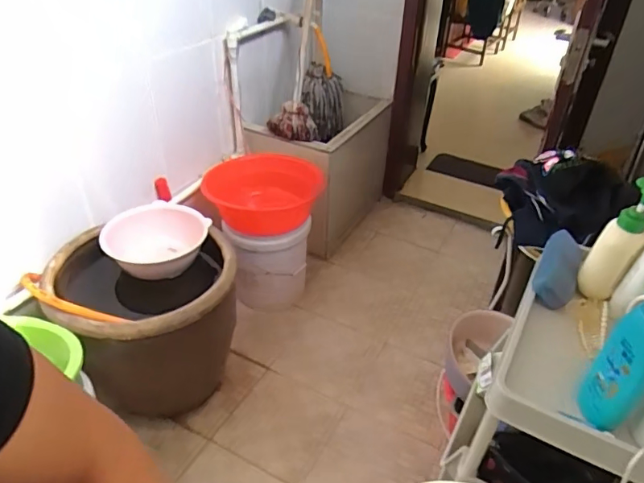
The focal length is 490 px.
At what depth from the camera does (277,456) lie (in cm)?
162.3

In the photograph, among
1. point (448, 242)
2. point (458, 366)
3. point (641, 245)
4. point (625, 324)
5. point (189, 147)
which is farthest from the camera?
point (448, 242)

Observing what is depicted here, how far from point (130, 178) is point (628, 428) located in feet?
5.109

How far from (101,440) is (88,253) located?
1.300 meters

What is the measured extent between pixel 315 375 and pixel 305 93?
1138mm

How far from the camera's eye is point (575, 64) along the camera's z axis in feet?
3.324

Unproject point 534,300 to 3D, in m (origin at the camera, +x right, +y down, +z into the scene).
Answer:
(0.295, 0.082, 0.674)

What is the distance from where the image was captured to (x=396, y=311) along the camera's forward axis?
2140 mm

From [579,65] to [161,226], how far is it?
3.880 feet

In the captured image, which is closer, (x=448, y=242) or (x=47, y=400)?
(x=47, y=400)

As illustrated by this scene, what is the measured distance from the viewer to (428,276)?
220.7cm

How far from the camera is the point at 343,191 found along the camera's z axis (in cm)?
227.2

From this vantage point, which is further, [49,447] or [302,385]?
[302,385]

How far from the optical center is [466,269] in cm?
215.2

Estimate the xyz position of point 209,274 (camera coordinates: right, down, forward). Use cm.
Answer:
(-33.9, 10.1, 151.0)

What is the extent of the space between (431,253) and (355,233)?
40.2cm

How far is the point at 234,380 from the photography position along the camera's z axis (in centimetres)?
187.5

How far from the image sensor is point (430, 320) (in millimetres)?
2064

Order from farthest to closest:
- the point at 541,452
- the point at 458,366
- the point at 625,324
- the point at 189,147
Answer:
the point at 189,147 → the point at 458,366 → the point at 541,452 → the point at 625,324

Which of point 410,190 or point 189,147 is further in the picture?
point 410,190

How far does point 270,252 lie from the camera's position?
198.0 cm

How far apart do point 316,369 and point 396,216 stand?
0.918m

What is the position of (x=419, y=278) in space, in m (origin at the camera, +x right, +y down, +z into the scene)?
(0.447, 0.170, 2.229)
